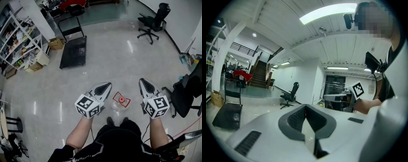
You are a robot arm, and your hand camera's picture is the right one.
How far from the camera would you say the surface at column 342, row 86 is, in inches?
Its depth is about 146.4 inches.

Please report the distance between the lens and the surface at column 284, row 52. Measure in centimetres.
240.0 centimetres.

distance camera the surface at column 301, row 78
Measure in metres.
It's about 2.927 metres away.

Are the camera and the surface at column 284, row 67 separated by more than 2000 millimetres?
yes

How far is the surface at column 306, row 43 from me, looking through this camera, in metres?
1.513 metres or so.

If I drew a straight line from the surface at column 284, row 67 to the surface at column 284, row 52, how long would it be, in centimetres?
225.3 centimetres

